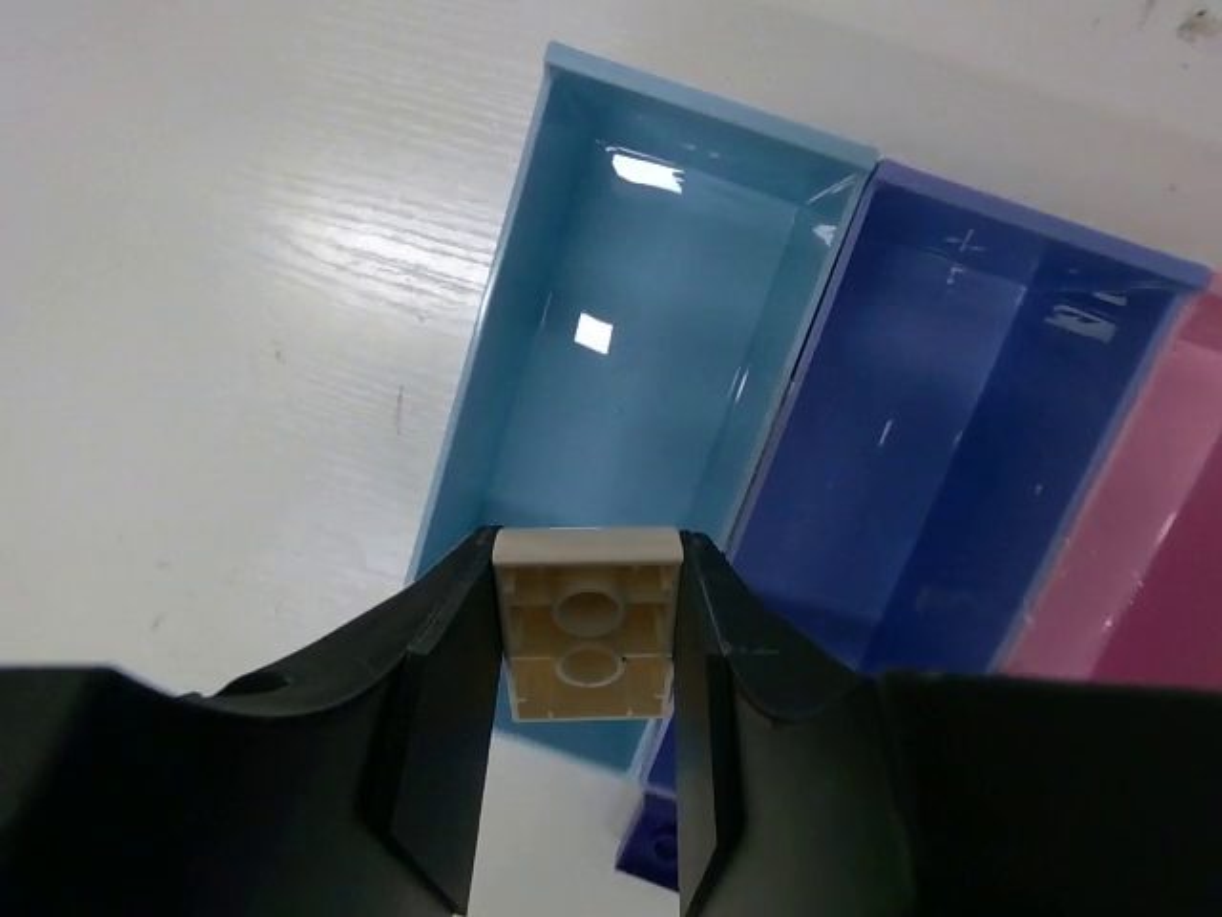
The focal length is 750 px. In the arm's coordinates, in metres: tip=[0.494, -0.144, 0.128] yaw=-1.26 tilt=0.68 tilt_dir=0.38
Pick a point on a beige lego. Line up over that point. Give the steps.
Beige lego: at (587, 593)
Spot straight below the gripper: (580, 549)
Gap right in the image ≈ 0.004 m
Gap up in the image ≈ -0.001 m
Image right, in the arm's axes = (cos(yaw), sin(yaw)) = (cos(-1.26), sin(-1.26)) = (0.306, -0.952)
Image up, in the arm's axes = (-sin(yaw), cos(yaw)) = (0.952, 0.306)
Move = gap right * image right + gap up * image up = 0.004 * (0.306, -0.952) + (-0.001) * (0.952, 0.306) = (0.000, -0.004) m
New position = tip + move = (0.494, -0.144) + (0.000, -0.004) = (0.494, -0.148) m
Length of the move = sqrt(0.000^2 + (-0.004)^2) = 0.004 m
Lined up before the move (within 0.02 m)? 0.004 < 0.02, so yes
